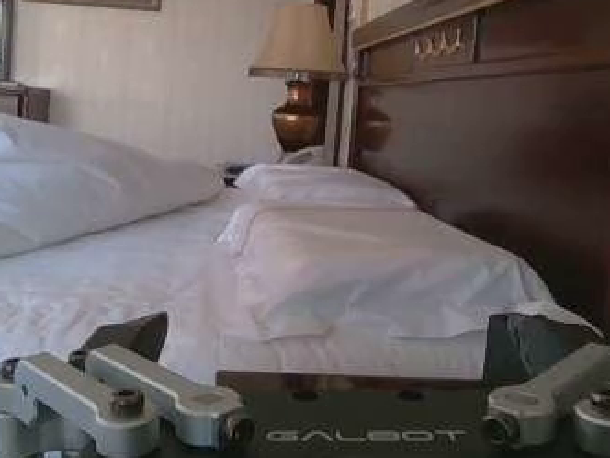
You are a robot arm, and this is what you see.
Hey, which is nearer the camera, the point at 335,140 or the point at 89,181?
the point at 89,181

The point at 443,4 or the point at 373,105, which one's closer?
the point at 443,4

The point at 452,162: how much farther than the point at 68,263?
0.34 meters

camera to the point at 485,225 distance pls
1.41 meters

